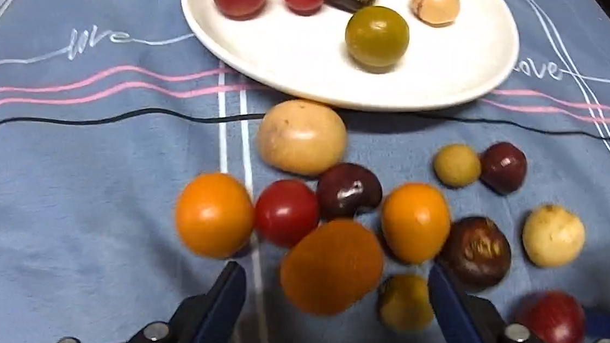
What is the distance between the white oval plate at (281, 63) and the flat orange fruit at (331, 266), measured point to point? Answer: 5.2 inches
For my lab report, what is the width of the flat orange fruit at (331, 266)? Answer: 1.7 inches
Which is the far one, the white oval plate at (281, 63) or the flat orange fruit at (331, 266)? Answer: the white oval plate
